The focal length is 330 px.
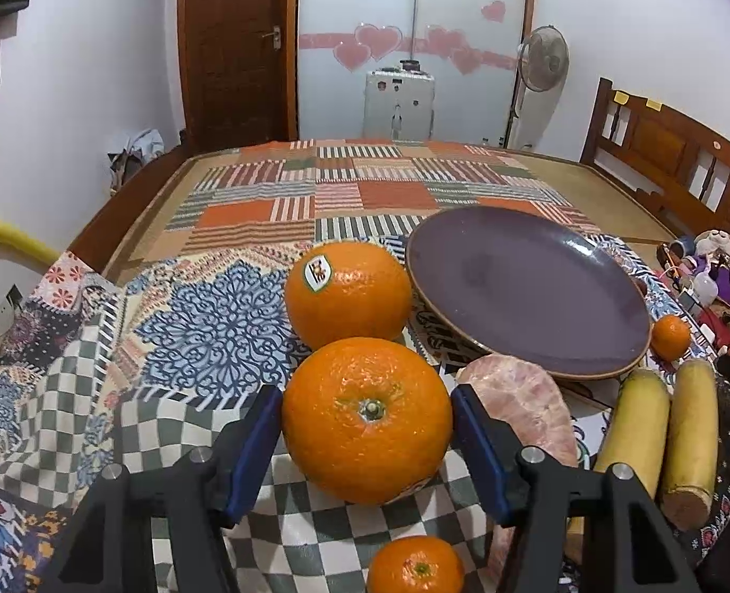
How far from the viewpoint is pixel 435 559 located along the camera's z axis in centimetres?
8.0

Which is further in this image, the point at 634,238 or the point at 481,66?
the point at 481,66

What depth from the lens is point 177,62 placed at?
1731 millimetres

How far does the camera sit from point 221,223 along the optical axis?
669 mm

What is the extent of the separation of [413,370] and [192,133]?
9.455ft

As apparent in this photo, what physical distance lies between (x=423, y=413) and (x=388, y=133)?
177.4 centimetres

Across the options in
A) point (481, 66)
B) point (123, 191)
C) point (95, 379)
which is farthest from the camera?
point (481, 66)

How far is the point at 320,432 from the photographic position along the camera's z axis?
0.09 m

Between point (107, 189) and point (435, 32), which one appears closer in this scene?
point (107, 189)

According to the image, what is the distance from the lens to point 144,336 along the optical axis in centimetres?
17.5

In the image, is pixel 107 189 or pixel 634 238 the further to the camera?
pixel 107 189

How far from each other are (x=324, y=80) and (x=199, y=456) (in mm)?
2104

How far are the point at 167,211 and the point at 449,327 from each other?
83.1cm

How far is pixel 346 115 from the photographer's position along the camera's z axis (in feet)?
5.99

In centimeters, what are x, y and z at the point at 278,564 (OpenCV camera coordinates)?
(-3.3, 10.0, 8.8)

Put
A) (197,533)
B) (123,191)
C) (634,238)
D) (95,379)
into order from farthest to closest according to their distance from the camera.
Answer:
(634,238)
(123,191)
(95,379)
(197,533)

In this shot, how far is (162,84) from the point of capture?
172.1 centimetres

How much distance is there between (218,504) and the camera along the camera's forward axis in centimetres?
5.7

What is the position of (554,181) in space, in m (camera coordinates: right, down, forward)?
(0.707, -0.438, 1.023)

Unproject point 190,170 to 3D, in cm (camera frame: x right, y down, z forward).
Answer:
(-60.4, -44.0, 95.3)

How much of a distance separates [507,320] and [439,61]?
2104 mm

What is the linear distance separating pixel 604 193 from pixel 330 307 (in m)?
1.42

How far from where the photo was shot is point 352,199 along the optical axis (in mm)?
754
